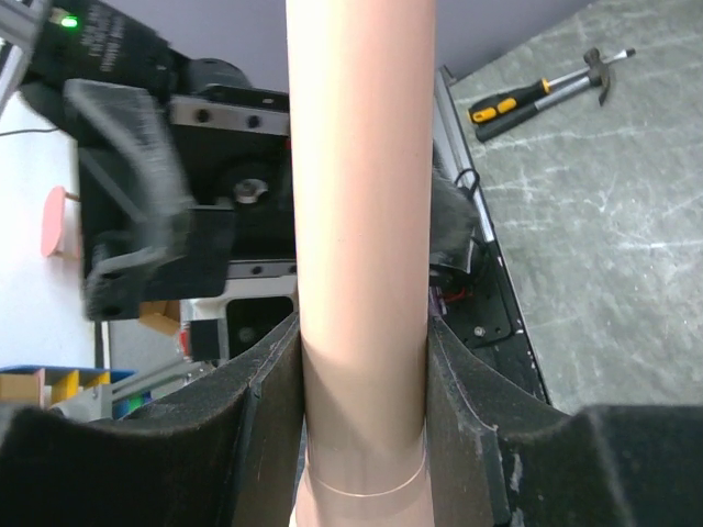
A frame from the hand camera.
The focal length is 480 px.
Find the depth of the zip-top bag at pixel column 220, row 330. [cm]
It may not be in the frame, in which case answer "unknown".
unknown

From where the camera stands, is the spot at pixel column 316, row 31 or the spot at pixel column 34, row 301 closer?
spot at pixel column 316, row 31

